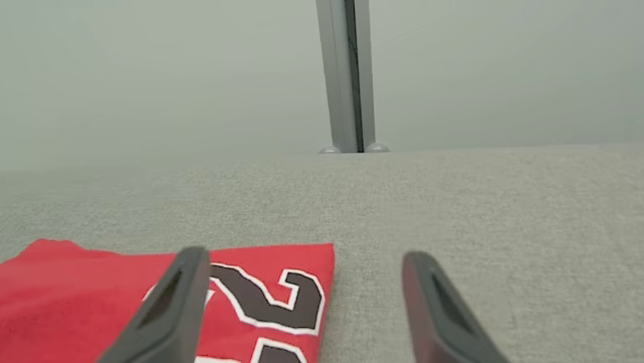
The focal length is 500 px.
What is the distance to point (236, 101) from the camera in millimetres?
736

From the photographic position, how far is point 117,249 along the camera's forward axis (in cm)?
31.6

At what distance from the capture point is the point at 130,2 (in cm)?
69.4

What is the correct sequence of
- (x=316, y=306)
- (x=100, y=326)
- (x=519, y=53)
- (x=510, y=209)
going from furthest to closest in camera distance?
(x=519, y=53)
(x=510, y=209)
(x=316, y=306)
(x=100, y=326)

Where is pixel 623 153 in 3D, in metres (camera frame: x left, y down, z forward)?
(-0.238, -0.022, 0.391)

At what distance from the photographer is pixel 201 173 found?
42.9 centimetres

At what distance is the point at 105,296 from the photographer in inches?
8.25

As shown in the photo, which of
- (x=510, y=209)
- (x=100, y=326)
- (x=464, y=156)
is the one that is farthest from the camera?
(x=464, y=156)

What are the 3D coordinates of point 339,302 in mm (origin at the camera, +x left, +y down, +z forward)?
(-9, 62, 248)

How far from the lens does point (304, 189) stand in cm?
37.2

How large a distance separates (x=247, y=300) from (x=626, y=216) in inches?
9.26

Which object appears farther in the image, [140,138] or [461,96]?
[140,138]

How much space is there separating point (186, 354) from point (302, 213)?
25.4 cm

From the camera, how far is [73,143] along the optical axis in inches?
32.37

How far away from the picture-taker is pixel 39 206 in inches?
15.77

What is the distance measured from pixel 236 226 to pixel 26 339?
15.5cm

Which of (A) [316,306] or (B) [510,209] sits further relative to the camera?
(B) [510,209]

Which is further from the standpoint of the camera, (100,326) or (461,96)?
(461,96)

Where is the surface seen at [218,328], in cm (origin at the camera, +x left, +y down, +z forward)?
(4.4, 6.2, 20.0)

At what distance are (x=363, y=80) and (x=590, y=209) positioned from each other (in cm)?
43.9

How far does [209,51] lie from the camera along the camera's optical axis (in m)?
0.708

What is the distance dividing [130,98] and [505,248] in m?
0.654

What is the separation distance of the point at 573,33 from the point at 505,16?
0.275 ft
